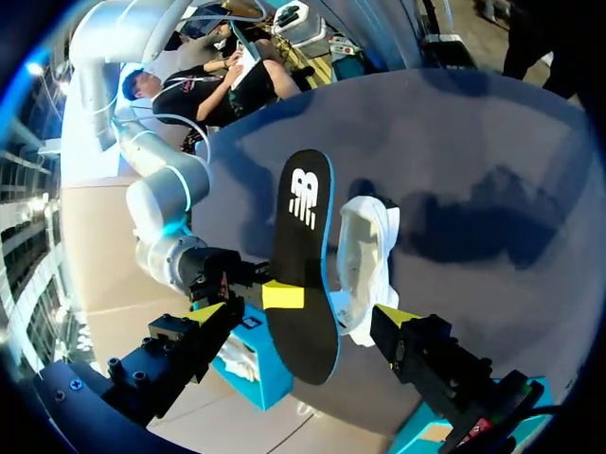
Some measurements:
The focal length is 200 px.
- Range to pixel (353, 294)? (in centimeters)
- 31.1 cm
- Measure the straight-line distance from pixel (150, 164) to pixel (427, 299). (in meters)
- 0.625 m
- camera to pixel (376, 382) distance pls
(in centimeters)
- 36.5 cm
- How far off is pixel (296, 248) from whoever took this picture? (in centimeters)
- 19.1 cm
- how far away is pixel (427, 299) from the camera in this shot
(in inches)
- 12.1 in
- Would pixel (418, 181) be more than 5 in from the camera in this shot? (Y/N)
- Y
